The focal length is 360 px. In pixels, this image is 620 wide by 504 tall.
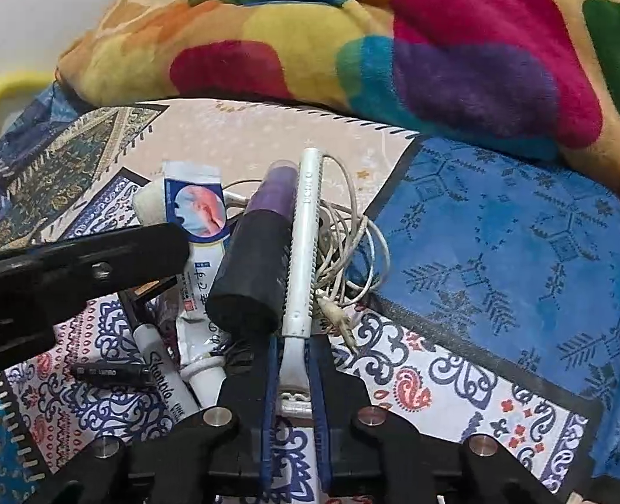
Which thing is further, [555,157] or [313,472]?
[555,157]

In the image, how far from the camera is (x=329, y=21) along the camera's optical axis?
10.38 inches

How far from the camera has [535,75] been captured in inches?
6.93

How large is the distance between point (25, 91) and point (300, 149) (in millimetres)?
1216

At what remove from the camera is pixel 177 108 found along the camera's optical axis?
287 mm

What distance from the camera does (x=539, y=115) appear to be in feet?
0.60

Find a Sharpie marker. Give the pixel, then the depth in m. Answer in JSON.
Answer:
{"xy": [163, 375], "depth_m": 0.129}

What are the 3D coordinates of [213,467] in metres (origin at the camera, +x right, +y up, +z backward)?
(-0.019, -0.045, -0.064)

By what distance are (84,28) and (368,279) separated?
1441mm

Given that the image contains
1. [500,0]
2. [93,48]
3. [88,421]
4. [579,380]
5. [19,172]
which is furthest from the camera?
[93,48]

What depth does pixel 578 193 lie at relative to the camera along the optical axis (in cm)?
15.5

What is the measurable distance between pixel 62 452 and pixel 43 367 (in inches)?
2.24

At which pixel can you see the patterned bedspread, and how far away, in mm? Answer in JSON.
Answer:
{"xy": [444, 387], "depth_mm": 123}

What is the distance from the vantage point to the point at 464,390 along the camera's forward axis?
0.12 m

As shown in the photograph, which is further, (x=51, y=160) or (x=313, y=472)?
(x=51, y=160)

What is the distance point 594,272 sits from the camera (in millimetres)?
130

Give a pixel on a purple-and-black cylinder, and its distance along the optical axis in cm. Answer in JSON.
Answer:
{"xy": [253, 269], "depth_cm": 11.8}

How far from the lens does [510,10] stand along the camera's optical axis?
0.619ft

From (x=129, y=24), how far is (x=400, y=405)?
1.882 ft

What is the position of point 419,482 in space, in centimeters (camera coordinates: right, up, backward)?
(2.2, -4.3, -5.7)
